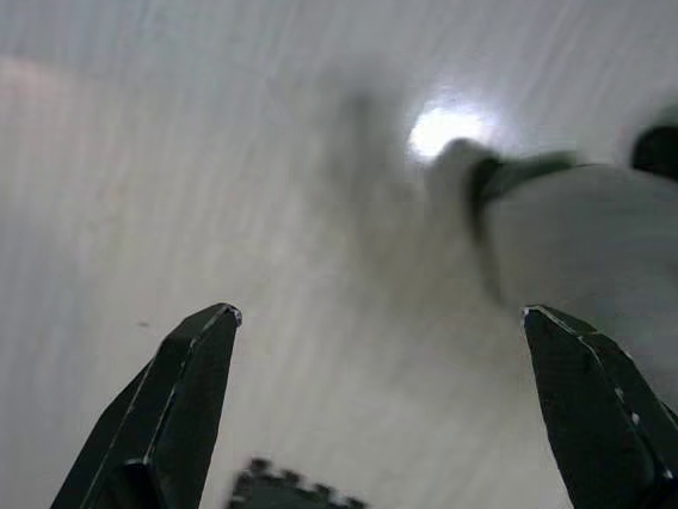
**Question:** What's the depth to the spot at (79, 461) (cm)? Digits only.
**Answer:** 6.7

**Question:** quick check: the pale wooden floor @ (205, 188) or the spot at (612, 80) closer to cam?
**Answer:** spot at (612, 80)

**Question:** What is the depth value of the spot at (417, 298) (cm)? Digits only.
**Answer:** 61.3

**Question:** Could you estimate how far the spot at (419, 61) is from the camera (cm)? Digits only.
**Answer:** 56.1

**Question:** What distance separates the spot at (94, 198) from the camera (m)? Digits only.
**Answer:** 0.648

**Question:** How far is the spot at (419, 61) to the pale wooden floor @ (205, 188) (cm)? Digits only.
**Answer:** 30.3

